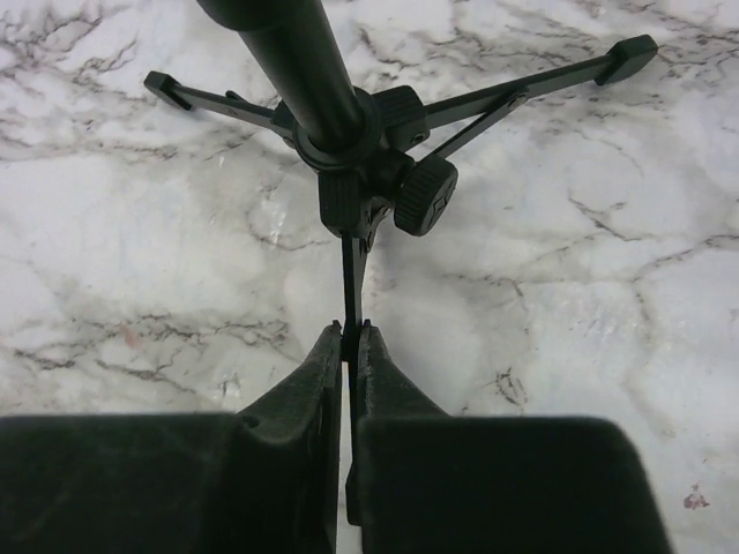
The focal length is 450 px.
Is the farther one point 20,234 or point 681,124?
point 20,234

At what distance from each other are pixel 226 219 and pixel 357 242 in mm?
84

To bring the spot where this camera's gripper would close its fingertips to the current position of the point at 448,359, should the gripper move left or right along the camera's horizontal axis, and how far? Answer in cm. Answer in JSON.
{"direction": "right", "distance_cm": 3.4}

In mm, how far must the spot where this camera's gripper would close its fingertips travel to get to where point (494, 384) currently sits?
56

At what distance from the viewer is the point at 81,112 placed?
0.685 feet

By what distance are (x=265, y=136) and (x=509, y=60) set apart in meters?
0.105

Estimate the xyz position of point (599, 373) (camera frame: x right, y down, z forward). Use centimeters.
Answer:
(8.0, 3.3, 15.9)

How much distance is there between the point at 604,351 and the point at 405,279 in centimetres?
7.6

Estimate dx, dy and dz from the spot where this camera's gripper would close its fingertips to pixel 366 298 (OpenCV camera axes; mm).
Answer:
(4, -12, 27)

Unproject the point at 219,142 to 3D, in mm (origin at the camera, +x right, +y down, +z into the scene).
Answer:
(-66, -59, 195)

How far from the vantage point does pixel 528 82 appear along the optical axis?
154 mm

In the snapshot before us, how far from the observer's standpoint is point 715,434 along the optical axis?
151 mm

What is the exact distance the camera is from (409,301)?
0.173 meters

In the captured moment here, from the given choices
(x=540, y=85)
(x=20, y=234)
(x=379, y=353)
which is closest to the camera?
(x=379, y=353)

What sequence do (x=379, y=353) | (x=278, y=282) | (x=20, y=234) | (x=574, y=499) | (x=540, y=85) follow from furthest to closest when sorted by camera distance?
(x=20, y=234) → (x=278, y=282) → (x=540, y=85) → (x=379, y=353) → (x=574, y=499)

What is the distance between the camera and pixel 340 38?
0.193m

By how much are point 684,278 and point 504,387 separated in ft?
0.244

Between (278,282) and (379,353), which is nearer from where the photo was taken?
(379,353)

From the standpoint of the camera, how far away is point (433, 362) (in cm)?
16.9

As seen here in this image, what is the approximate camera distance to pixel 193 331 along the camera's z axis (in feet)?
0.608

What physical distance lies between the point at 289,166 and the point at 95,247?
0.094 meters

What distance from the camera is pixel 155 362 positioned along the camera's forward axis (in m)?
0.186

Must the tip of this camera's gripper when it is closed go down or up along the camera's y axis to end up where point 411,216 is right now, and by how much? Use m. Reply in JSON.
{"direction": "up", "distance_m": 0.036}

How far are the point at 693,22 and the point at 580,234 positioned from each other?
9.3 centimetres

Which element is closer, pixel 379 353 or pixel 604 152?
pixel 379 353

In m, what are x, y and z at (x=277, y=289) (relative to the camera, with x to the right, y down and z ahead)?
(-0.038, 0.004, 0.182)

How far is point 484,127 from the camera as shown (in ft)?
0.527
